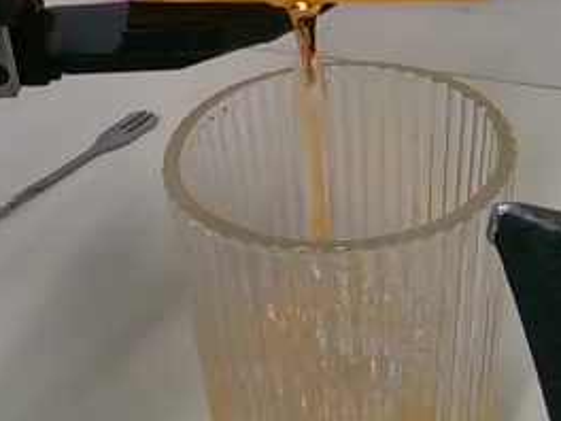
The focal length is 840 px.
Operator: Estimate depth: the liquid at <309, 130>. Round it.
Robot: around 0.20 meters
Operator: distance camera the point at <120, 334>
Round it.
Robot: around 0.27 meters
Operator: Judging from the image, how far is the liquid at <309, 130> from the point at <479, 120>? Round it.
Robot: around 0.04 meters
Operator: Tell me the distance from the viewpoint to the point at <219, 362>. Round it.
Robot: around 0.18 meters
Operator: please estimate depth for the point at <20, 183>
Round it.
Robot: around 0.34 meters
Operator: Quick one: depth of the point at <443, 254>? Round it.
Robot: around 0.16 meters
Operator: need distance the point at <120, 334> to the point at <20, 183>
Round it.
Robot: around 0.11 meters
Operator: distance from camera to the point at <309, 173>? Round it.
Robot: around 0.21 meters
